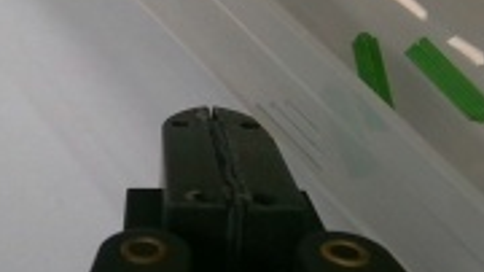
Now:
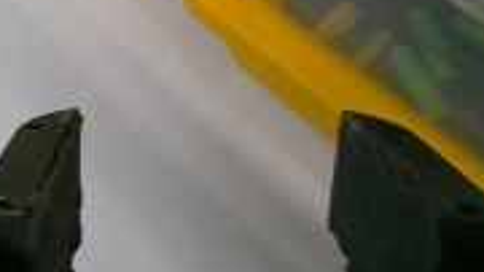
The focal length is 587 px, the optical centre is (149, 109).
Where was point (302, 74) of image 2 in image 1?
out of view
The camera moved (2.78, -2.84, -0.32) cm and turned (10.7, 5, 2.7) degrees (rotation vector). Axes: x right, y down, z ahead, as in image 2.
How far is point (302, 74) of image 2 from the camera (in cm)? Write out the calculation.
Match in image 1: out of view, so can't triangulate
Depth ≈ 18.2 cm
